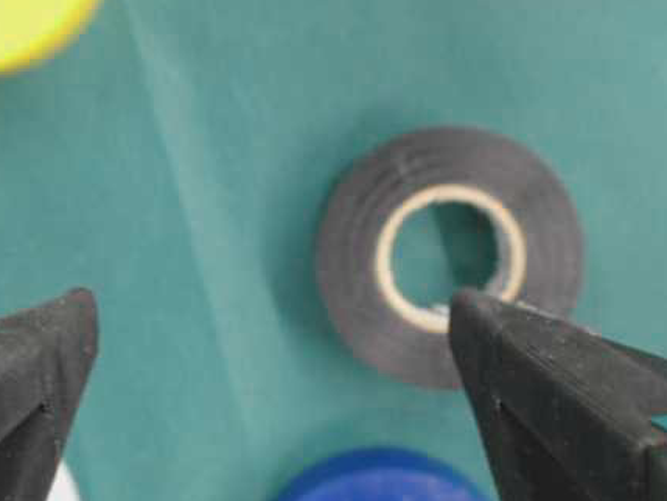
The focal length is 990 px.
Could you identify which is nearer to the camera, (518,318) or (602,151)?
(518,318)

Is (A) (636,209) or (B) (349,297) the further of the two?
(A) (636,209)

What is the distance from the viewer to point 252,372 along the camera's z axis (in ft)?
0.880

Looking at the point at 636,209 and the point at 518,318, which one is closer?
the point at 518,318

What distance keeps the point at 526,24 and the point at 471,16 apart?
0.014m

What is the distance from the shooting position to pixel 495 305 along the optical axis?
0.497 feet

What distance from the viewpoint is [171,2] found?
26.0cm

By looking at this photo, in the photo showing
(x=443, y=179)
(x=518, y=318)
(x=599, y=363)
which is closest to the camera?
(x=599, y=363)

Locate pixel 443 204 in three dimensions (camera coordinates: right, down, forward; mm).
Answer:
(29, -12, 268)

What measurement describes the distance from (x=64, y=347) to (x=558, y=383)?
0.070 metres

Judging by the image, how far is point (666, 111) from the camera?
0.269m

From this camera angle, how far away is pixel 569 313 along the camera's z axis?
0.832ft

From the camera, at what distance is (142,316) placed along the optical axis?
0.872 feet

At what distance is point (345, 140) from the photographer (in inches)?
10.43

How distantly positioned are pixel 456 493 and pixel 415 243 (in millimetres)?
66

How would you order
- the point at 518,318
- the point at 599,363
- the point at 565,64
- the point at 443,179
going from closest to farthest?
the point at 599,363
the point at 518,318
the point at 443,179
the point at 565,64

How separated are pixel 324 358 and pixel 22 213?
90 millimetres

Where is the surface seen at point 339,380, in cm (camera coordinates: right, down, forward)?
(0.2, 3.5, 27.0)

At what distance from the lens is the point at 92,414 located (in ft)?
0.876

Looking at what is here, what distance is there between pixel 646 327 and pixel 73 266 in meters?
0.156

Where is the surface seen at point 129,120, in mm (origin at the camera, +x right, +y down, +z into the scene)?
(-54, -35, 262)

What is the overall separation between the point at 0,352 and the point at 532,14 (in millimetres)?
187

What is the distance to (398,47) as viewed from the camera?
0.866 feet
